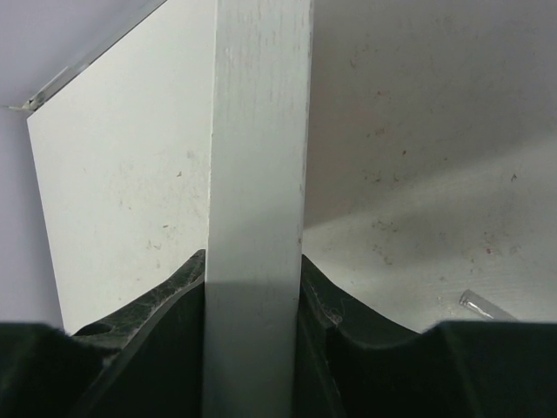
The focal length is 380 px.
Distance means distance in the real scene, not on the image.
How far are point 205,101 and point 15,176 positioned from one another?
58.0cm

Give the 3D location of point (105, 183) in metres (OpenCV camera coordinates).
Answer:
(-0.332, -0.050, 0.708)

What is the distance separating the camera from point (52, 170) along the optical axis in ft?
2.648

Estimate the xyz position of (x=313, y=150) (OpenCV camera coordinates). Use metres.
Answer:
(0.044, -0.074, 0.480)

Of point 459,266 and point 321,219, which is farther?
point 321,219

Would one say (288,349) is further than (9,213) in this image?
No

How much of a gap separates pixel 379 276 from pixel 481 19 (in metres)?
0.285

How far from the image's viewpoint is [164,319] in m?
0.076

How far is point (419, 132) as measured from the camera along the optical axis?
0.415 meters

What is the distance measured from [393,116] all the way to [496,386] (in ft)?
1.409

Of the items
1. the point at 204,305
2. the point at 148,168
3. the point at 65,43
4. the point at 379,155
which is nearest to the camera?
the point at 204,305

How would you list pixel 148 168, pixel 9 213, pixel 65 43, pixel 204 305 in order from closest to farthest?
pixel 204 305 < pixel 148 168 < pixel 65 43 < pixel 9 213

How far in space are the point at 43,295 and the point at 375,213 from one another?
0.782 meters

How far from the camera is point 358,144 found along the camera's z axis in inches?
17.72

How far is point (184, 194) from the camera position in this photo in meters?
0.598

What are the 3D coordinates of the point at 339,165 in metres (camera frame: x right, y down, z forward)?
(0.074, -0.052, 0.463)

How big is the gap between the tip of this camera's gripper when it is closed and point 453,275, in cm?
32.4

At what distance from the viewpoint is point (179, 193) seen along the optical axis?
1.983 ft

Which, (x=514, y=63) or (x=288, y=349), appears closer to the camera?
(x=288, y=349)

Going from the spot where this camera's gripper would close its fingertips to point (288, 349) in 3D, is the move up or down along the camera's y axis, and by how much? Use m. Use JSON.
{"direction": "down", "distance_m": 0.021}

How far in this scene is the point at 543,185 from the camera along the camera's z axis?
1.184ft

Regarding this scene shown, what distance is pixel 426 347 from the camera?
0.107ft

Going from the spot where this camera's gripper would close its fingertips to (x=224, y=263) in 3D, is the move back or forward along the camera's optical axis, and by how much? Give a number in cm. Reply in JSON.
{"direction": "back", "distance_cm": 4.9}

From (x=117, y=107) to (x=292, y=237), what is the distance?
680 mm

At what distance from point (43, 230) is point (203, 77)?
1.901 feet

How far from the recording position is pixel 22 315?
0.785 m

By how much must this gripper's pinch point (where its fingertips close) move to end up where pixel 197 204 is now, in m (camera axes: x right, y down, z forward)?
(-0.116, -0.026, 0.437)
